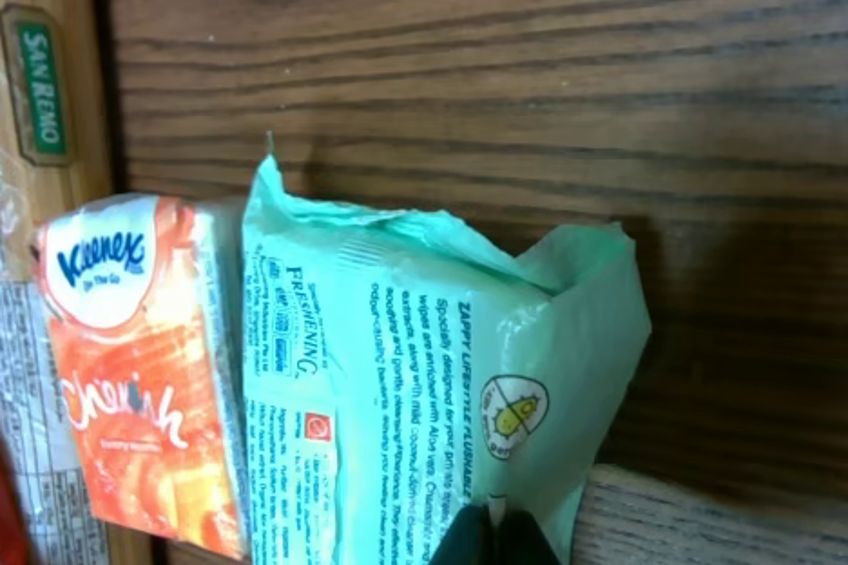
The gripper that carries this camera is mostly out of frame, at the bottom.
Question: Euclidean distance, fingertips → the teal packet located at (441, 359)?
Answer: The gap is 0.032 m.

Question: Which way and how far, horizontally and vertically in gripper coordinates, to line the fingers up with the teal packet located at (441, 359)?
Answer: Shift 0.009 m to the left and 0.030 m up.

